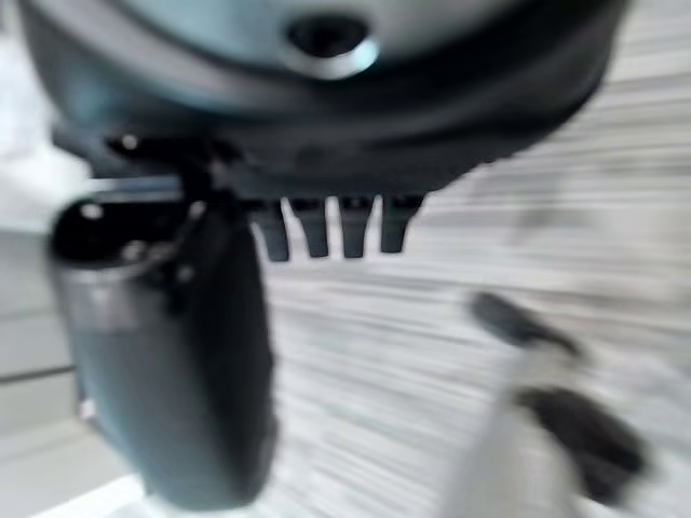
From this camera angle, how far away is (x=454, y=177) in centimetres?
6.9

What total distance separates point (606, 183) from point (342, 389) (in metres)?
0.677

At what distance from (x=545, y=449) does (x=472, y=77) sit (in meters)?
0.280

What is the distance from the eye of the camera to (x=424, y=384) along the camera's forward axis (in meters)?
0.699

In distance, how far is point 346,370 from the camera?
81.3 centimetres

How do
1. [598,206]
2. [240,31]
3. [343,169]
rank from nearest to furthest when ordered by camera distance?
[240,31]
[343,169]
[598,206]

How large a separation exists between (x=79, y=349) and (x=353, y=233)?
114 mm

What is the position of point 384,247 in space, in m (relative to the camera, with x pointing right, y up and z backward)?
(0.019, 0.011, -0.157)

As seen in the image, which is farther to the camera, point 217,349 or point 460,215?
point 460,215

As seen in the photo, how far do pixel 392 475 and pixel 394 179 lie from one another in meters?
0.848

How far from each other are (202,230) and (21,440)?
1.668 meters

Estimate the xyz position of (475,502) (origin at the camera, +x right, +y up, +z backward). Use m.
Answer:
(0.085, -0.152, -0.213)

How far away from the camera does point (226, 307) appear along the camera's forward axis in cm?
6.6

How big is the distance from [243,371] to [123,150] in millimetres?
49

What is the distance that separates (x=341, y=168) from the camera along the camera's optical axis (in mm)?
61

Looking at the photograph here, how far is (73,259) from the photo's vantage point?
0.051m

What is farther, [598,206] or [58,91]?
[598,206]

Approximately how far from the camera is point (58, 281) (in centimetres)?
5.2

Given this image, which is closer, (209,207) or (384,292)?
(209,207)

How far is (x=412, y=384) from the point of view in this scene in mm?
716

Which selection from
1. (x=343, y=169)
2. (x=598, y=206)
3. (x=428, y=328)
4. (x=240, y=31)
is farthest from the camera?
(x=428, y=328)

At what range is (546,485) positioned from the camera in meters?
0.211

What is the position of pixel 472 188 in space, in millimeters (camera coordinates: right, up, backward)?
(245, 158, -626)
